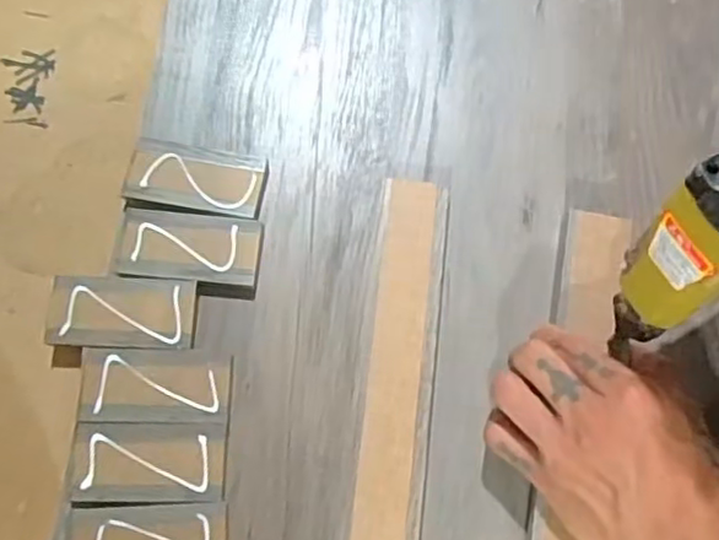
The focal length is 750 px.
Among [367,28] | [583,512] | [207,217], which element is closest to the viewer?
[583,512]

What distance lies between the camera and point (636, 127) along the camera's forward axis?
1.523 ft

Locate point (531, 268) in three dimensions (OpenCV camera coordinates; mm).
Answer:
(101, -1, 437)

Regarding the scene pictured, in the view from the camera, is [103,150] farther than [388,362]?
Yes

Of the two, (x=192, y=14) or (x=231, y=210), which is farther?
(x=192, y=14)

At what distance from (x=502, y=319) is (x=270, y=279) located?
0.442 feet

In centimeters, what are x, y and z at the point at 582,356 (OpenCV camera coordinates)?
(10.9, 4.2, 36.7)

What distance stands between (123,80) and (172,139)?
0.063 m

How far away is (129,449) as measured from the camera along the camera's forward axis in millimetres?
393

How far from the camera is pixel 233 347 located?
1.367 ft

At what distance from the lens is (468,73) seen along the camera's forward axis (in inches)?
18.95

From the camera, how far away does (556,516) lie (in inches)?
14.42

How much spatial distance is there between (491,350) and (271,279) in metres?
0.131

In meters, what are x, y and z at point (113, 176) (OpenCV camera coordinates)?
(-0.150, -0.057, 0.455)

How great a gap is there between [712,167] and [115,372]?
0.308m

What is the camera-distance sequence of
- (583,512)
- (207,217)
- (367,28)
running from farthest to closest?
(367,28)
(207,217)
(583,512)

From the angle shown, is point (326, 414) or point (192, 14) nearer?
point (326, 414)

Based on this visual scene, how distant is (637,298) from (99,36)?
37.5cm

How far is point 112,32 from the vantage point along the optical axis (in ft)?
1.624

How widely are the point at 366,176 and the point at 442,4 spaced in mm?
137

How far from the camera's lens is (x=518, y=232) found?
445mm

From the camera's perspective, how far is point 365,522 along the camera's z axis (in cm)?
37.4

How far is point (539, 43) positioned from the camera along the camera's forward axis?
0.488 meters
